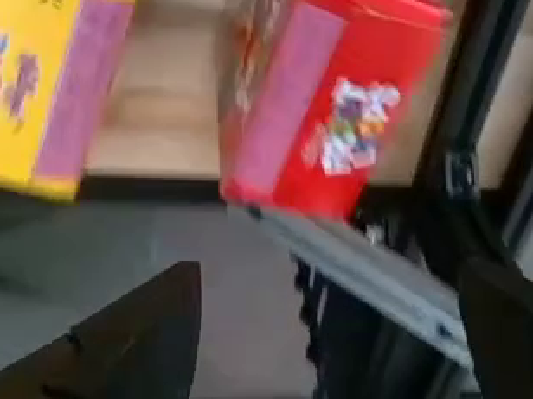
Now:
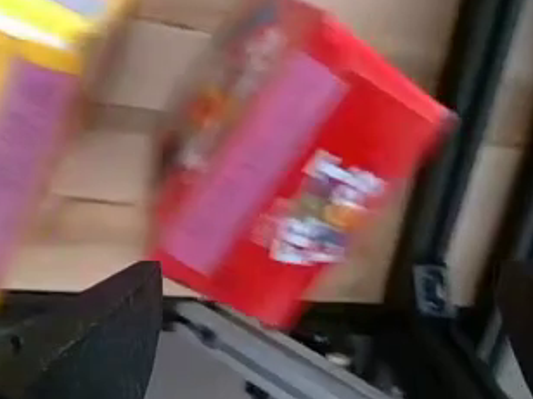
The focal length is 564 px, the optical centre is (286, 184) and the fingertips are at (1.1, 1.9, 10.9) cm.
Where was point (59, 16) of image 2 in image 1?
out of view
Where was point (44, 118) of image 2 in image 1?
[109, 39]
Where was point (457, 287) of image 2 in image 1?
[485, 173]
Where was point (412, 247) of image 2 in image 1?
[444, 134]
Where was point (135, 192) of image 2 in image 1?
[193, 85]
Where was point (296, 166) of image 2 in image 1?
[323, 95]
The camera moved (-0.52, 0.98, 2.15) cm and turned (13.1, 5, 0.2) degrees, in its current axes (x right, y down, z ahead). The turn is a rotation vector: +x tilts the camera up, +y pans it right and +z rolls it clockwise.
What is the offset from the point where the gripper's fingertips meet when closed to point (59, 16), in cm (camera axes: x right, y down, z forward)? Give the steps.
In image 1: out of view, so can't triangulate
Depth by eye: about 10.8 cm
Right of the camera = (x - centre x) * depth / focal length = (59 - 286) * 10.8 / 564 = -4.3 cm
Down from the camera = (y - centre y) * depth / focal length = (16 - 184) * 10.8 / 564 = -3.2 cm
From the fingertips = (right, down, depth) - fingertips = (-4.3, -3.2, 10.8) - (1.1, 1.9, 10.9) = (-5.4, -5.1, -0.1) cm
Would the fingertips close on that exact spot? no
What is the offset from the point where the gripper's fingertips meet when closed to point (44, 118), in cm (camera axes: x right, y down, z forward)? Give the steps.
In image 1: (109, 39)
Lens distortion: small
Without the rotation = (109, 39) rotated by (-13.1, -5, -0.2) degrees = (59, 169)
Disparity in y = 169 - 118 = 51 px
Pixels from centre = 169 - 184 = -15 px
Depth = (focal length * move down - pixels from centre * move ahead) / disparity = (564 * 0.98 - (-15) * 2.15) / 51 = (552.72 - (-32.25)) / 51 = 584.97 / 51 = 11.5 cm
Right of the camera = (x - centre x) * depth / focal length = (44 - 286) * 11.5 / 564 = -4.9 cm
Down from the camera = (y - centre y) * depth / focal length = (118 - 184) * 11.5 / 564 = -1.3 cm
From the fingertips = (right, down, depth) - fingertips = (-4.9, -1.3, 11.5) - (1.1, 1.9, 10.9) = (-6.0, -3.2, 0.6) cm
Would the fingertips close on that exact spot? no
